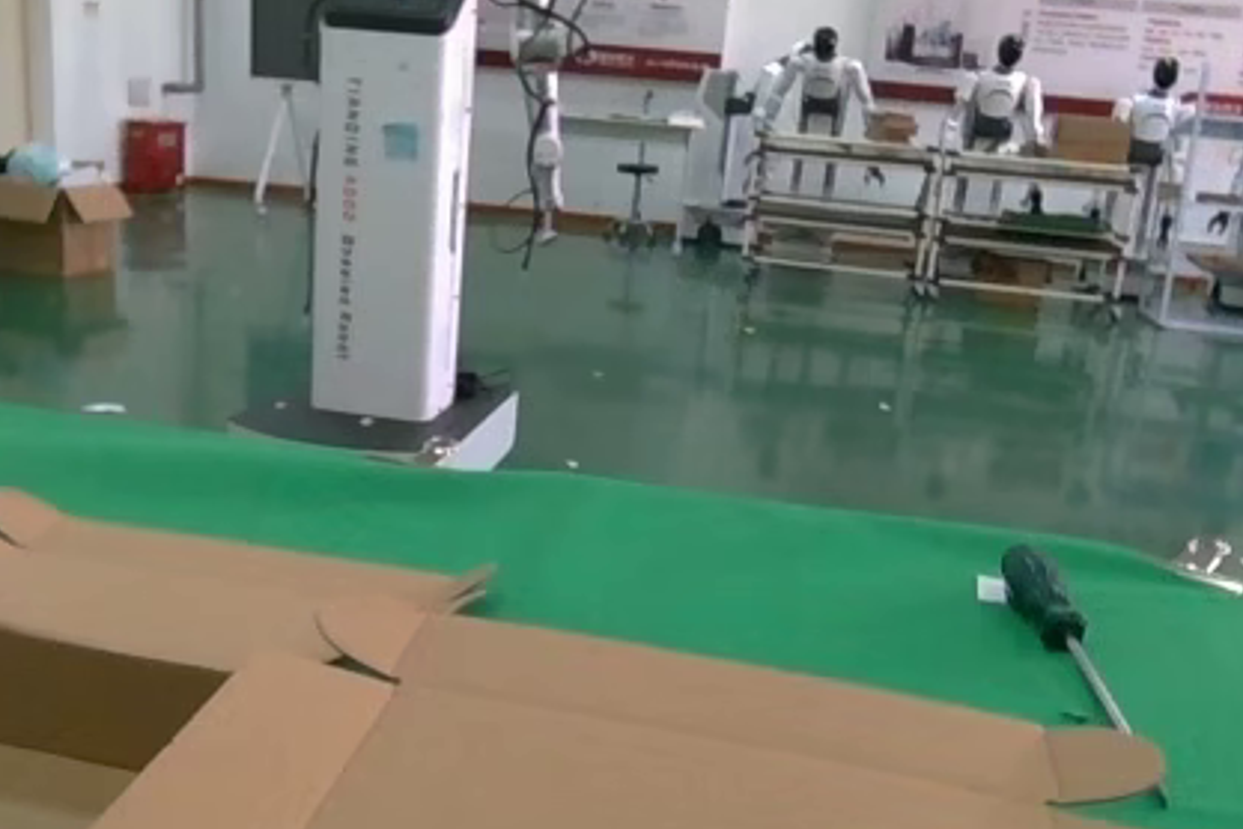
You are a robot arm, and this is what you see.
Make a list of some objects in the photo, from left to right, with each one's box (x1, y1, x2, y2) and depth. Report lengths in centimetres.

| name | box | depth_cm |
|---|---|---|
| red box | [122, 119, 185, 194] | 682.4 |
| metal shelf rack | [742, 134, 939, 292] | 641.5 |
| white robot | [754, 27, 876, 194] | 622.2 |
| white robot | [945, 36, 1046, 212] | 597.3 |
| screwdriver | [1002, 546, 1133, 734] | 64.8 |
| white robot | [1115, 57, 1192, 245] | 568.6 |

